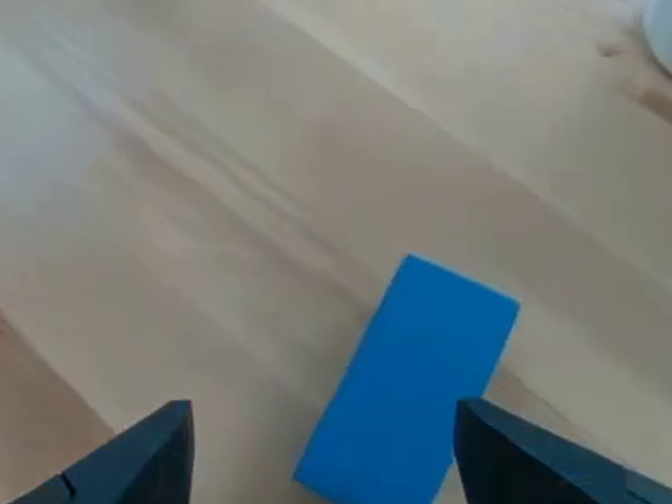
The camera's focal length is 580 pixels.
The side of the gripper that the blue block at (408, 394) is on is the right.
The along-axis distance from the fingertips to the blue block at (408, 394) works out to 2.2 cm.
